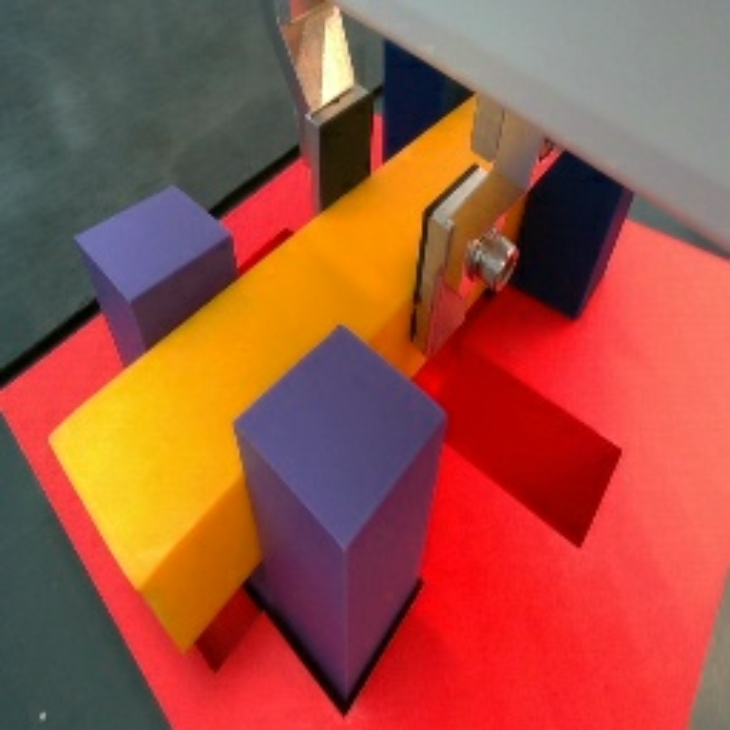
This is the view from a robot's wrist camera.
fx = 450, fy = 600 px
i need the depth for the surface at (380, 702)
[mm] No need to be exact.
Its depth is about 112 mm.
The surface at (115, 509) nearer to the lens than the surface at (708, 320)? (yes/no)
Yes.
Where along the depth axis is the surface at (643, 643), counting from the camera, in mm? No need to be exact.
115 mm or so.
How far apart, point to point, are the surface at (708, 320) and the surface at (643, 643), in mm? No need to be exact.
The distance is about 106 mm.
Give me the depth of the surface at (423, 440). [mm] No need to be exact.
The depth is 85 mm.
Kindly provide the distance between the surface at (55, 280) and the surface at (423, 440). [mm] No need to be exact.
Best guess: 283 mm.
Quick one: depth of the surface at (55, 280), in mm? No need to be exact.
It's about 277 mm away.
